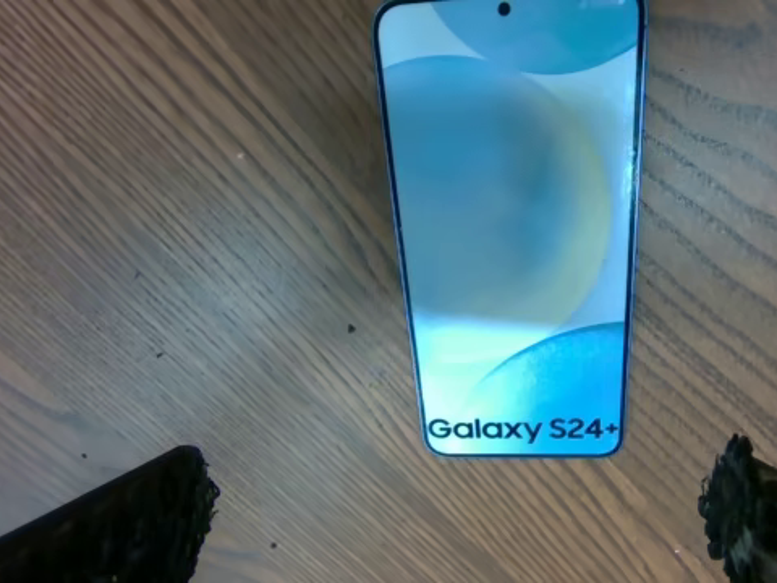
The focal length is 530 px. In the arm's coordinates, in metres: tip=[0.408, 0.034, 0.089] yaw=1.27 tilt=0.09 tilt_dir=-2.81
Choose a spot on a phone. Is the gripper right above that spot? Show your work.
Phone: at (512, 75)
Where the gripper would land: (481, 298)
Error right in the picture ~ 0.007 m
Error up in the picture ~ 0.068 m
Picture right, in the arm's axes = (cos(yaw), sin(yaw)) = (cos(1.27), sin(1.27)) = (0.296, 0.955)
Picture up, in the arm's axes = (-sin(yaw), cos(yaw)) = (-0.955, 0.296)
Move = error right * picture right + error up * picture up = 0.007 * (0.296, 0.955) + 0.068 * (-0.955, 0.296) = (-0.063, 0.027) m
Goal = tip + move = (0.408, 0.034) + (-0.063, 0.027) = (0.345, 0.061) m
Length of the move = sqrt((-0.063)**2 + 0.027**2) = 0.069 m
Lined up (within 0.02 m)? 0.069 >= 0.02, so no
